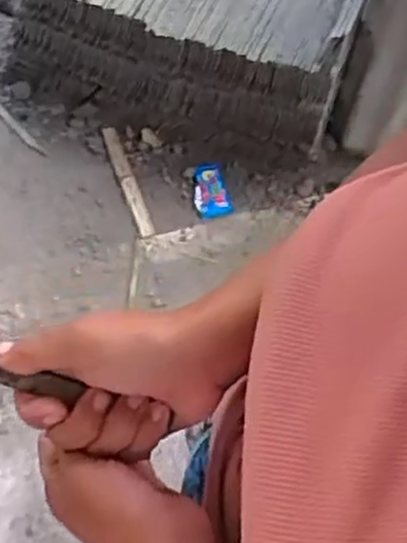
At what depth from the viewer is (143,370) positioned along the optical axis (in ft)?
1.344

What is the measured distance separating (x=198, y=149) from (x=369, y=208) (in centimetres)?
138.4

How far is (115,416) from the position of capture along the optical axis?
422mm

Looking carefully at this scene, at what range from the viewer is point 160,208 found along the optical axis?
5.396 feet

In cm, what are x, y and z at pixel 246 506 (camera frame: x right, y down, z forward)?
(1.8, 9.7, 32.5)

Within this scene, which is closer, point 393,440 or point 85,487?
point 393,440

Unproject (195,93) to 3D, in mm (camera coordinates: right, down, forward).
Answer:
(-18, -375, 1561)

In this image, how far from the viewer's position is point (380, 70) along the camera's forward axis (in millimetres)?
1491

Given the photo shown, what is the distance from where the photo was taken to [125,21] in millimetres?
1472

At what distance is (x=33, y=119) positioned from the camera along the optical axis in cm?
171.6

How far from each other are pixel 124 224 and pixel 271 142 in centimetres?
36.6

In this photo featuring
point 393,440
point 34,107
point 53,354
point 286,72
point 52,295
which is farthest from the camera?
point 34,107

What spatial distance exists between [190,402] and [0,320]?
3.762 feet

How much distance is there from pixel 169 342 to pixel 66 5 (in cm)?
125.6

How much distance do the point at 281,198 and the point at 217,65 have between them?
0.357 meters

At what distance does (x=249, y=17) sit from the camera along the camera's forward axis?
4.762 feet

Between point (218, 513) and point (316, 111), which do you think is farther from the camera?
point (316, 111)

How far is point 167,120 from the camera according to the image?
1.657 metres

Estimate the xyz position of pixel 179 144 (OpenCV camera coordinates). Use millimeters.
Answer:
(-54, -287, 1691)

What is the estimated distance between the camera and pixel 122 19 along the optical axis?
1470mm

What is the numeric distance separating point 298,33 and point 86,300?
2.246ft

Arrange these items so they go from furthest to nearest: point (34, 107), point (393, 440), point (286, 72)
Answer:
1. point (34, 107)
2. point (286, 72)
3. point (393, 440)

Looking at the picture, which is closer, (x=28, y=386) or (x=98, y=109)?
(x=28, y=386)
